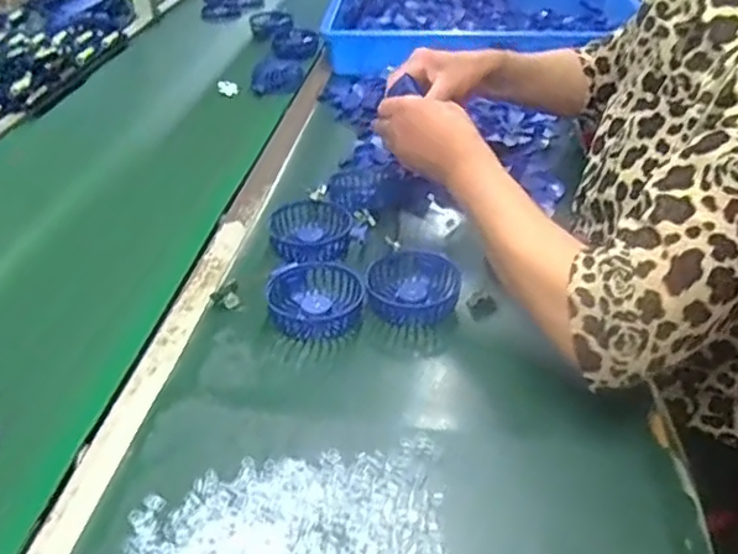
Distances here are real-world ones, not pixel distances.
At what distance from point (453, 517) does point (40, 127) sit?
891 mm

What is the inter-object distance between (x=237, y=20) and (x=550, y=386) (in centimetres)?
118.7

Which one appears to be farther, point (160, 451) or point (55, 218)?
point (55, 218)

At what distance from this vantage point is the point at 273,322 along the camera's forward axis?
2.019 ft

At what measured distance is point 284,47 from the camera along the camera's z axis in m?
1.276

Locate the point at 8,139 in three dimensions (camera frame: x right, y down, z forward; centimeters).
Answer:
(-52.4, -20.0, 100.1)

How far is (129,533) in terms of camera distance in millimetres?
453

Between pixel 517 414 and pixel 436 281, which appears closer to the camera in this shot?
pixel 517 414

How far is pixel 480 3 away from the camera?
1.328 metres

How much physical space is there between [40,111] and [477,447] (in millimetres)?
869

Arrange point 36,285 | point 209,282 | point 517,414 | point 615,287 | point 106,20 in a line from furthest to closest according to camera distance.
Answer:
point 106,20, point 36,285, point 209,282, point 517,414, point 615,287

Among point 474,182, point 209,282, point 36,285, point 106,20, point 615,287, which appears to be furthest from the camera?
point 106,20

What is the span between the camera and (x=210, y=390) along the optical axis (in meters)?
0.569

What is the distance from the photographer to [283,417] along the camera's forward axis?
54.2cm

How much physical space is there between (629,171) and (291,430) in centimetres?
37.6

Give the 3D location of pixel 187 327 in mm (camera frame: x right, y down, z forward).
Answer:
(-168, 46, 636)

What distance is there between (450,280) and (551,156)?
334 millimetres

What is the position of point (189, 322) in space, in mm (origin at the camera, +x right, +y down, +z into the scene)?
(-166, 42, 641)

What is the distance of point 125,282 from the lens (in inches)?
42.43

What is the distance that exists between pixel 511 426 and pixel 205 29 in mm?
1196

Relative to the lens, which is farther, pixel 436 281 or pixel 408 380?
pixel 436 281

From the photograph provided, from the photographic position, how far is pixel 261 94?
3.661 ft

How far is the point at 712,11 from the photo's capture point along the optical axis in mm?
539
